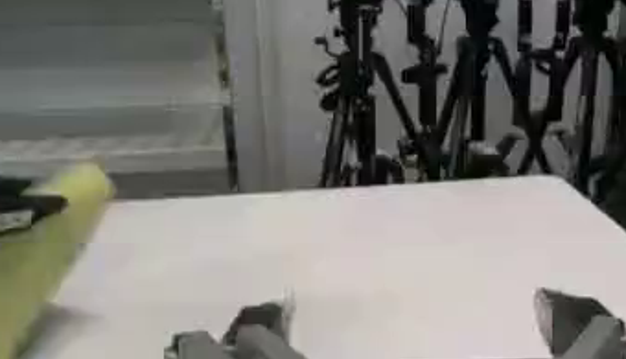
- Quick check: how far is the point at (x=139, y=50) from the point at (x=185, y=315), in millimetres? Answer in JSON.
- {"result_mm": 1143}
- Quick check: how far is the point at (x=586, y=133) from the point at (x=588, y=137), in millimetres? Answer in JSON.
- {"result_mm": 16}
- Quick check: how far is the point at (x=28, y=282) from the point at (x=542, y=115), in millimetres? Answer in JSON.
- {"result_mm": 1263}
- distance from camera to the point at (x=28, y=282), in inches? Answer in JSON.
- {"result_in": 18.4}
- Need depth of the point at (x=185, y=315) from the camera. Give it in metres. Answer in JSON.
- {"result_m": 0.529}
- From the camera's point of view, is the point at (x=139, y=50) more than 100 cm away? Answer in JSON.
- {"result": true}
